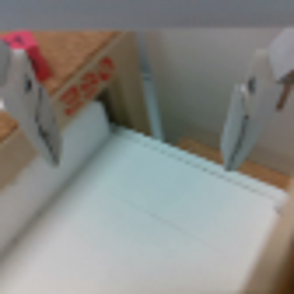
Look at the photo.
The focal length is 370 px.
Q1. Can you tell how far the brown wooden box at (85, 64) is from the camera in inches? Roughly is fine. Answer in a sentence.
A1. Measured from the camera, the brown wooden box at (85, 64) is 15 inches away.

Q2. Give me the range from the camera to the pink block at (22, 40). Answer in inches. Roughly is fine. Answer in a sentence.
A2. From the viewpoint of this photo, the pink block at (22, 40) is 13 inches away.

